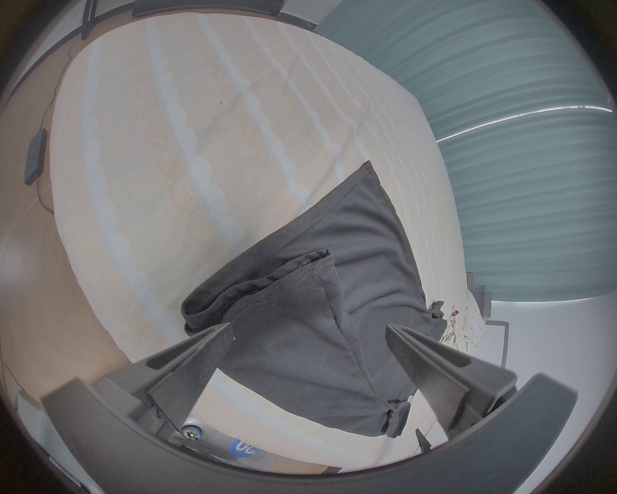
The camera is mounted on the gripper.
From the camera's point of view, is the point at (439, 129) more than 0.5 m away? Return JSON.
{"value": true}
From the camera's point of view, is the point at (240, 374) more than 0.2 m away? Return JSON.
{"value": false}
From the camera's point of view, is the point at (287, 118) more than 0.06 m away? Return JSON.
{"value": true}
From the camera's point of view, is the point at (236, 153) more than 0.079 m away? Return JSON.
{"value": true}
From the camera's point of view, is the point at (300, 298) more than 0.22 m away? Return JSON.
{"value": false}
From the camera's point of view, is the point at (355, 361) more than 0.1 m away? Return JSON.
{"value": true}
